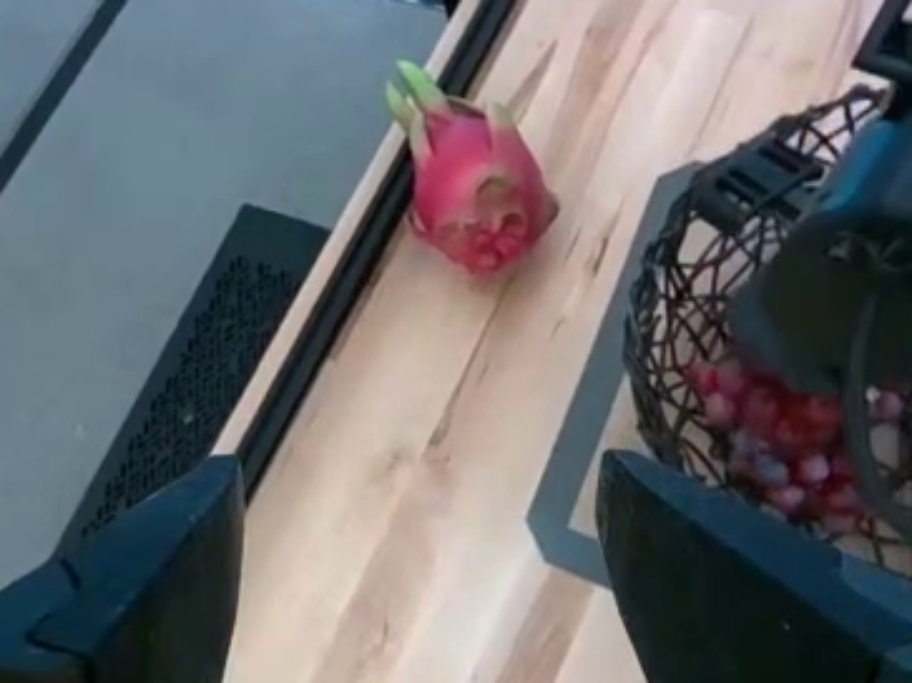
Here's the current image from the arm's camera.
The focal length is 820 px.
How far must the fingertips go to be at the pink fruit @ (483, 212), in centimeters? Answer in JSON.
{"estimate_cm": 43.0}
